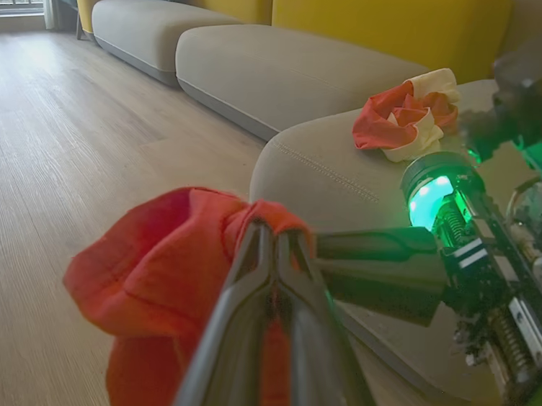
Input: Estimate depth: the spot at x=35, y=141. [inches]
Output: The spot at x=35, y=141 sits about 52.2 inches away.
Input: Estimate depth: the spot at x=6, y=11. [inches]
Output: The spot at x=6, y=11 sits about 112.0 inches away.
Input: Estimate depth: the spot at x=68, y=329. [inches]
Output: The spot at x=68, y=329 sits about 28.0 inches away.
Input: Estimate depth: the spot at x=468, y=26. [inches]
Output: The spot at x=468, y=26 sits about 49.4 inches away.
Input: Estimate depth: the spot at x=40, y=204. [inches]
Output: The spot at x=40, y=204 sits about 40.5 inches away.
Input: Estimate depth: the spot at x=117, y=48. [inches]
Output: The spot at x=117, y=48 sits about 85.3 inches away.
